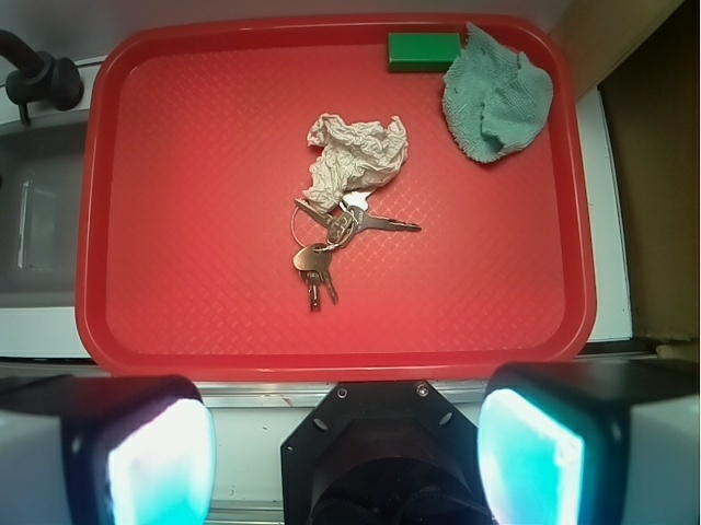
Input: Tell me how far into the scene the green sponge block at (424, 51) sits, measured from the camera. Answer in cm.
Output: The camera is 29.8 centimetres from the green sponge block at (424, 51).
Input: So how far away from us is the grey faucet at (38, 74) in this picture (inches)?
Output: Close to 11.2 inches.
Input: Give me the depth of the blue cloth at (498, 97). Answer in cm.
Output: Close to 29.1 centimetres.
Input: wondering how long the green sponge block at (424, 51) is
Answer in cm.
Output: My estimate is 6.1 centimetres.
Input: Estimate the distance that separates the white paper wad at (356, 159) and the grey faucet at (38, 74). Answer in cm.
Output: Approximately 28.8 centimetres.
